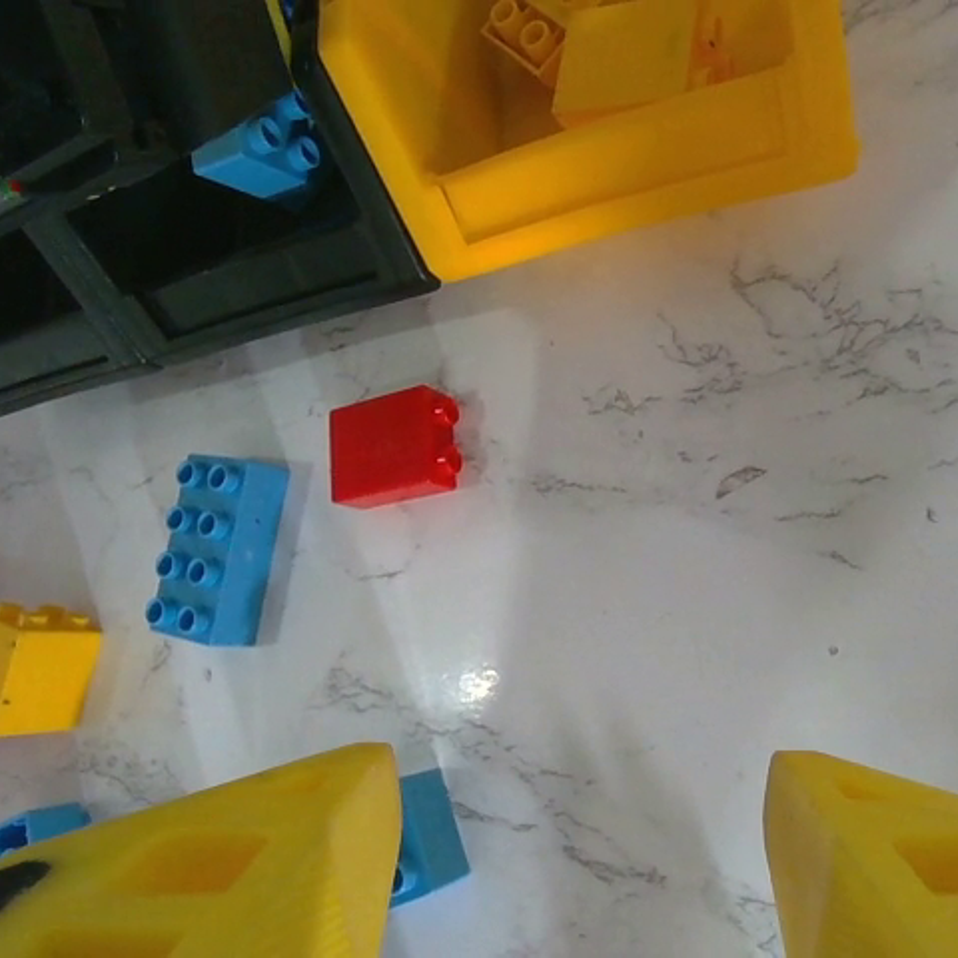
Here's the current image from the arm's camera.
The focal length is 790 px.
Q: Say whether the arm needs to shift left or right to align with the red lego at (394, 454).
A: Left.
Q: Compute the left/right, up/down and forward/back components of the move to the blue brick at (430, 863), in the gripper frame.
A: Left: 4.2 cm / down: 11.0 cm / forward: 8.0 cm.
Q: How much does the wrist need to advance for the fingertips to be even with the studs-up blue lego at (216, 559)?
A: 15.7 cm.
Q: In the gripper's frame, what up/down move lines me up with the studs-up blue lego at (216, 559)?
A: Down: 6.0 cm.
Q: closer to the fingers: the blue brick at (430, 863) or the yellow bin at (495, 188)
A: The blue brick.
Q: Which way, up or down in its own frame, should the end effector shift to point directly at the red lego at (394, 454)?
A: Down.
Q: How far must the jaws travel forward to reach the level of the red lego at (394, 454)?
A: 15.6 cm.
